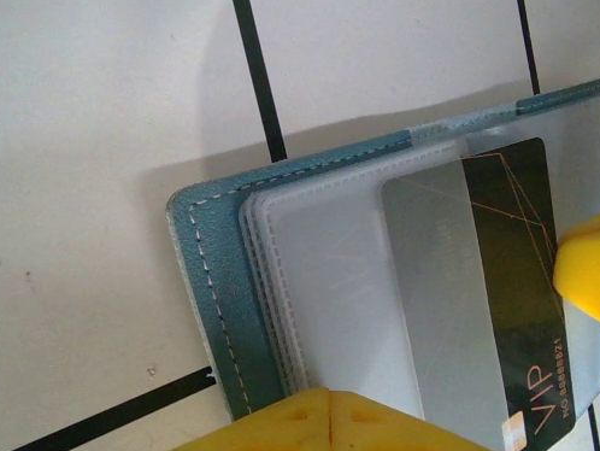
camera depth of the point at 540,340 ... 12.5 cm
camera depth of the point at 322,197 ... 9.3 cm
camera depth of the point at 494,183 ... 11.6 cm
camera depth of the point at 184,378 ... 8.9 cm
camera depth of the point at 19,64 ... 7.8 cm
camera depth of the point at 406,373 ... 10.3 cm
